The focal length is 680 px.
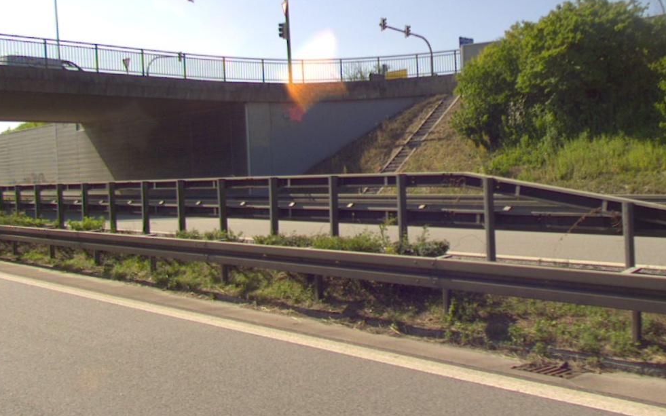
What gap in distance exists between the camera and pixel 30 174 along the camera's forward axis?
2382 inches

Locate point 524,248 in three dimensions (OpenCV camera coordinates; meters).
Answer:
(2.99, 0.61, 10.43)

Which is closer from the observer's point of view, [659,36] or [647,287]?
[647,287]

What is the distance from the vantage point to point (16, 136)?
62.8 metres

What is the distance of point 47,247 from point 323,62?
24.0 meters

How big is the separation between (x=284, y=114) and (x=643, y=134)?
18880 millimetres

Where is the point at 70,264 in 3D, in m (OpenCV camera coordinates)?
(-4.99, 1.03, 13.34)

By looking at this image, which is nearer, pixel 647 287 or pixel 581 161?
pixel 647 287

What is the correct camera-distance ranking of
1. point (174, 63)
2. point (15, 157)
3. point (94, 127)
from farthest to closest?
point (15, 157), point (94, 127), point (174, 63)

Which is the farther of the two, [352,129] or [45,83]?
[352,129]

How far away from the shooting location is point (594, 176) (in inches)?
890

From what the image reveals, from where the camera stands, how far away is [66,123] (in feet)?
154

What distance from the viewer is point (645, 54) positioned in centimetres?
2408

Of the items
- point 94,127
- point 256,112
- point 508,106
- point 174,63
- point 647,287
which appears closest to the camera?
point 647,287

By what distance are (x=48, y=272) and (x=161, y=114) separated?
28.1 m

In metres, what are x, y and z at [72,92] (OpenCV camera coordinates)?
(-10.93, -4.76, 29.18)

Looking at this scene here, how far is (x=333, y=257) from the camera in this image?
7.70 m

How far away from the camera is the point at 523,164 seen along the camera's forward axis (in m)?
25.3

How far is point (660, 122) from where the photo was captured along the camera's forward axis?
2287 cm

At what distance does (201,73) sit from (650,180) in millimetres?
21419

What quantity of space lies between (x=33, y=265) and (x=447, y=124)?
21300mm

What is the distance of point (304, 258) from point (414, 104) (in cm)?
2806

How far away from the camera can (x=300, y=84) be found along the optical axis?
118ft
